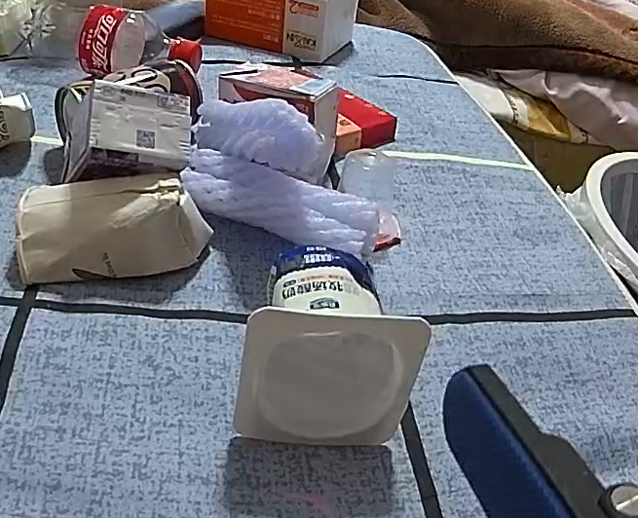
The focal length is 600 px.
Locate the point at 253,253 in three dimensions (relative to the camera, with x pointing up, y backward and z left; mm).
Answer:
(3, -300, 33)

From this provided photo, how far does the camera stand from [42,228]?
256 millimetres

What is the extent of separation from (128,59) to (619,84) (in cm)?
72.2

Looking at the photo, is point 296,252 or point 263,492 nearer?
point 263,492

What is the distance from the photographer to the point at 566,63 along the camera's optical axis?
807mm

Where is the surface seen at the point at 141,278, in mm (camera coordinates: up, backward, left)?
(-10, -273, 82)

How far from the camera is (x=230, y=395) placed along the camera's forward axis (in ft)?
0.750

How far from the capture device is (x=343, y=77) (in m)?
0.494

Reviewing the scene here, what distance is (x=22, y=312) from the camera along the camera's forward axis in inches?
9.53

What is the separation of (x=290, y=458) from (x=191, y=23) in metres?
0.449

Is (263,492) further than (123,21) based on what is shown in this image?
No

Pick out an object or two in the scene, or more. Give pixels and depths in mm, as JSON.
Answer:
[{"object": "bench", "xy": [103, 511], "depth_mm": 178}]

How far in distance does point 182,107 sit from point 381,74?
0.300 metres

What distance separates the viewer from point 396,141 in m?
0.415

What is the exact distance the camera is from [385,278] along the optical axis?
0.301 m

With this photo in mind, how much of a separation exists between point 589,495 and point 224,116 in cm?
27.3

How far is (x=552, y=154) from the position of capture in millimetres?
832

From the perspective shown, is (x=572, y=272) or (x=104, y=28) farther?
(x=104, y=28)
